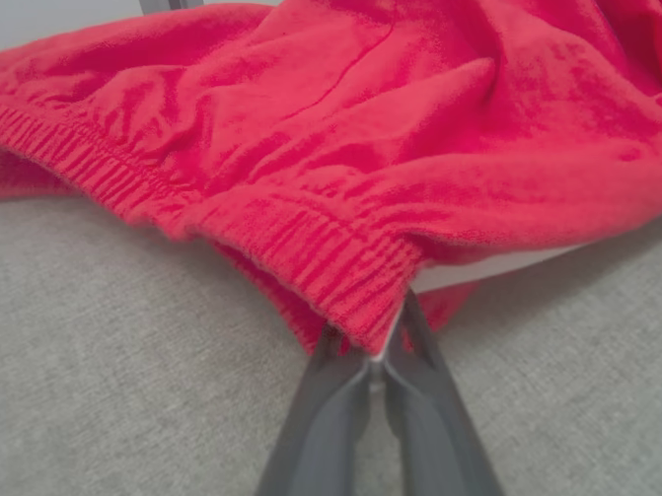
the depth at the spot at pixel <335, 127> in centimeters? Leave out the unit.
12.9
Calculate the distance from the spot at pixel <351, 1> to the spot at pixel <604, 104>. (in centimeters) Leave out the unit.
10.2
Less than 20 centimetres from the camera: is that where the spot at pixel <144, 392> is? Write 1 for yes and 0 for no.
1
Camera distance of the spot at pixel <155, 328> in centimeters? Leave out the unit.
13.4
Where along the depth axis is the spot at pixel <604, 104>, counting from the camera in centimeters? Leave out the unit.
14.3
Where along the depth axis is the spot at pixel <298, 265>, counting from the camera in centimeters? Leave out the unit.
9.1
The spot at pixel <90, 98> vs the spot at pixel <351, 1>: is the first one farther from the camera? Write 1 for yes and 0 for no.
0
